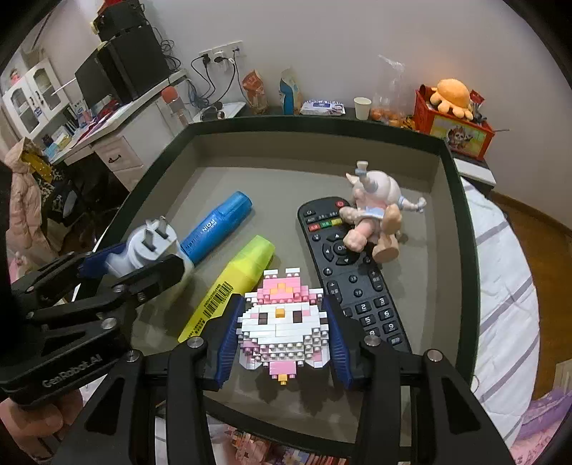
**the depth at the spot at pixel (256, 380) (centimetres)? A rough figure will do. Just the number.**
13

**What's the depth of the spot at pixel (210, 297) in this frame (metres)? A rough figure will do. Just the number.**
0.15

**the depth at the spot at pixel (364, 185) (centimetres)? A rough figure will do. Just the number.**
14

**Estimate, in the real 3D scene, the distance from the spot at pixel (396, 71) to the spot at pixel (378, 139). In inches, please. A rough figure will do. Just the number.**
29

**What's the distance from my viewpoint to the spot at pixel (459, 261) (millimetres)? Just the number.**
108

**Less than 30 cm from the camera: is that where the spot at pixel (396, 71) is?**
nope

